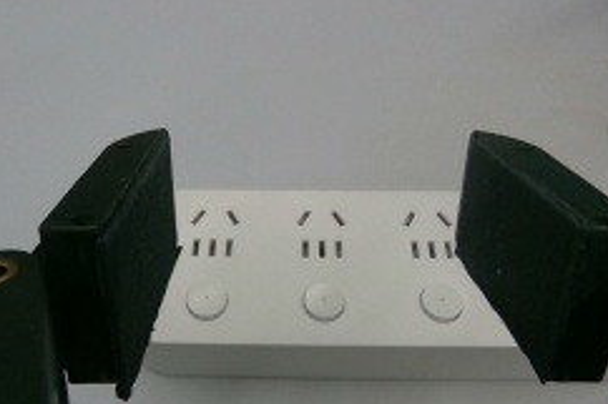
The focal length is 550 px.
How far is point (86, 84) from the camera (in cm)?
31.8
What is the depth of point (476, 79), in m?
0.315
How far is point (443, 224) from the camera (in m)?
0.219
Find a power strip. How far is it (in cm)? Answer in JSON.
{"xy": [322, 289], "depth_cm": 20.1}
